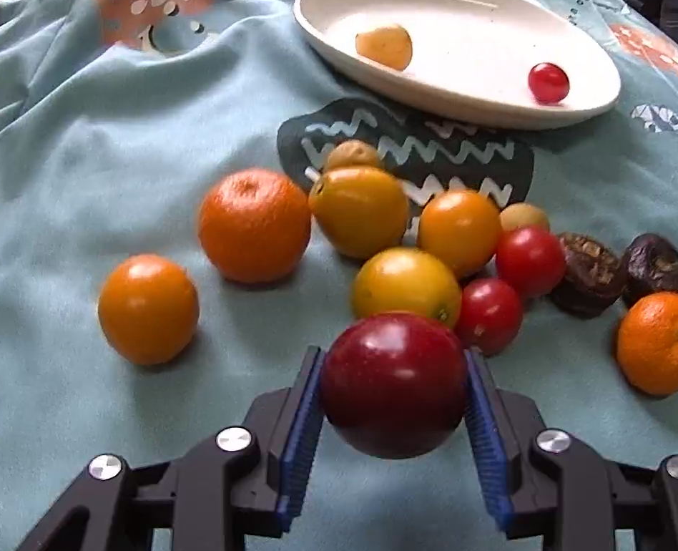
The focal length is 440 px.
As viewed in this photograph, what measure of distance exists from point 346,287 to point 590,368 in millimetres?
111

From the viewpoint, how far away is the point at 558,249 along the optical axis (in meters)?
0.163

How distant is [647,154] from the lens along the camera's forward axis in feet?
0.826

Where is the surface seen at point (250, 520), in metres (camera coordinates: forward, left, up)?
(0.066, 0.016, -0.042)

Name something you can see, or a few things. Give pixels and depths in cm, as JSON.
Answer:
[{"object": "tablecloth", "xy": [33, 164], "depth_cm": 20.0}, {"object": "red plum", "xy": [392, 381], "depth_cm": 9.5}]

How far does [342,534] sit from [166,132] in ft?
0.699

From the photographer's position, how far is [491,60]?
302mm

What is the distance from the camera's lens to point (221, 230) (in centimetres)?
15.7

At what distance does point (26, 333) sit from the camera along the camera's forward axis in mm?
154

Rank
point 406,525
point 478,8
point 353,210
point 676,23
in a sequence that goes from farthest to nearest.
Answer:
point 676,23 > point 478,8 > point 353,210 > point 406,525

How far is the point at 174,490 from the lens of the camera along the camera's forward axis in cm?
7.1

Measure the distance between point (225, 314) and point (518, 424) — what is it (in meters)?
0.122

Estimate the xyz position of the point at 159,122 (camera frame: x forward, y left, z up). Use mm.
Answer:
(232, 107, 87)

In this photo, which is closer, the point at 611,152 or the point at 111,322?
the point at 111,322

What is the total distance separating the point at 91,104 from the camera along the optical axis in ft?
0.730

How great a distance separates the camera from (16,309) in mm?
159

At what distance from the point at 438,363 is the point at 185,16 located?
13.26 inches

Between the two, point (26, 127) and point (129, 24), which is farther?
point (129, 24)
